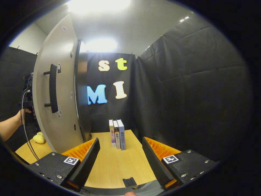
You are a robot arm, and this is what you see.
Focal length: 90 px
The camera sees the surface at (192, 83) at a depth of 0.516 m.
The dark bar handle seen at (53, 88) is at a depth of 0.149 m.
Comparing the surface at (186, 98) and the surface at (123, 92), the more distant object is the surface at (123, 92).
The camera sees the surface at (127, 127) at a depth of 1.160 m.
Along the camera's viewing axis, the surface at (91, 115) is 1.058 m out.
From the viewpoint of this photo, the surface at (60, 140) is 0.179 m away.
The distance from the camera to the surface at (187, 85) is 0.568 m.
